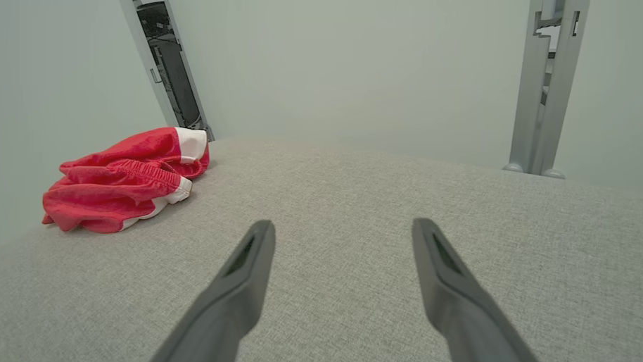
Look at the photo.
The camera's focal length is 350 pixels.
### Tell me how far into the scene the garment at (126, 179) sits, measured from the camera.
380 mm.

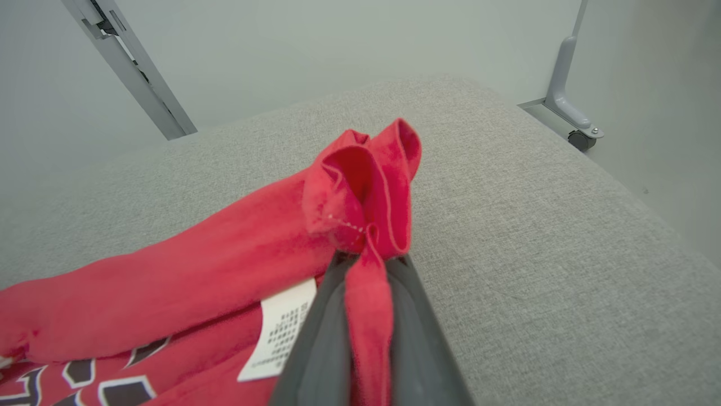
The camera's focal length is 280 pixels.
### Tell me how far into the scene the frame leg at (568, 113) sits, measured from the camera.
800 mm.

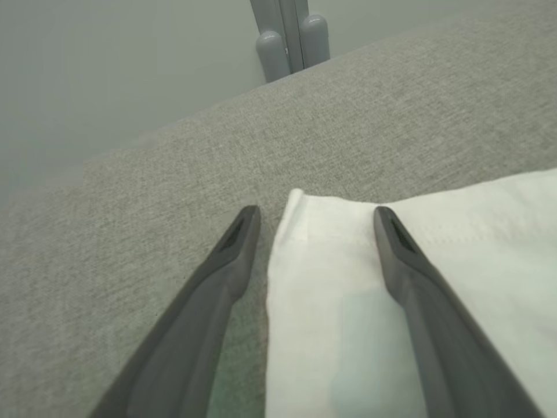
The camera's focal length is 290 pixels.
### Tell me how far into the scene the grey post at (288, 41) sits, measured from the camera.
392 mm.

